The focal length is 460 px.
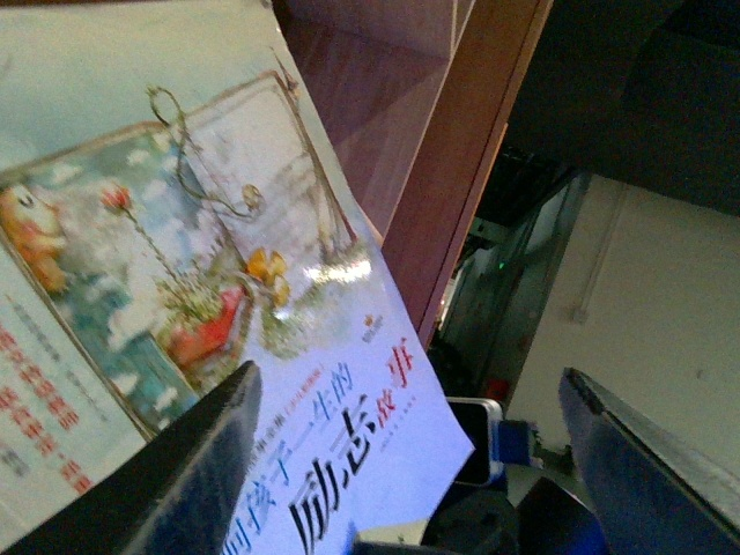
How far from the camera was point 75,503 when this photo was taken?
62 mm

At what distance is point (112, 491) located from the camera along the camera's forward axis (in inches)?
2.55

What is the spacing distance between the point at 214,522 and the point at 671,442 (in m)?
0.080

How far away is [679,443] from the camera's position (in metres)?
0.078

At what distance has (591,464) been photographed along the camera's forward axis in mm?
90

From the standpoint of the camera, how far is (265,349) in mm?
151

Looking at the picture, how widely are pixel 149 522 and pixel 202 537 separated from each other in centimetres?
2.0

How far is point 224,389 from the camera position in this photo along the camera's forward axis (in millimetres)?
90

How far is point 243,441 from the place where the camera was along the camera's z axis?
9.2cm

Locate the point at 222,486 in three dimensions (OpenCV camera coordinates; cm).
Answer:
(-2.7, 3.7, 8.4)

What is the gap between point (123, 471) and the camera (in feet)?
0.226

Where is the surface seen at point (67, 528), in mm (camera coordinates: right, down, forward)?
(-38, 31, 58)
